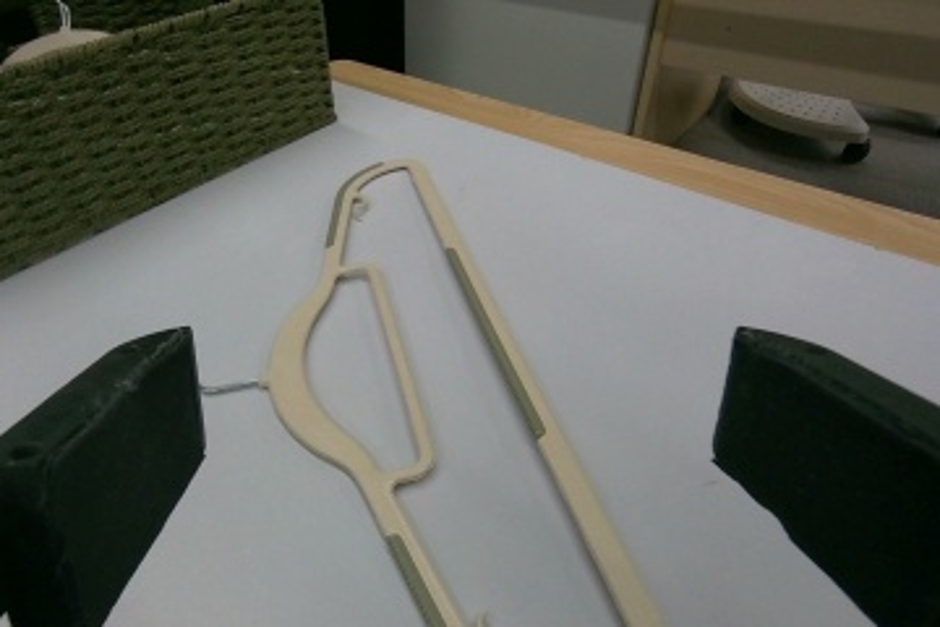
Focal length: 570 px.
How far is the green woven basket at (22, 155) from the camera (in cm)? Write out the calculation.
Real size ~ 11.4 cm
Edge pixels: (58, 56), (108, 226)
Size in the image = sqrt((108 - 58)**2 + (226 - 56)**2) = 177 px
Depth = focal length * real size / size in the image = 570 * 11.4 / 177 = 36.7 cm
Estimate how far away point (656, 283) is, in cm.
33.3
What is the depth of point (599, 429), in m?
0.260
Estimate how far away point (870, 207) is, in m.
0.409
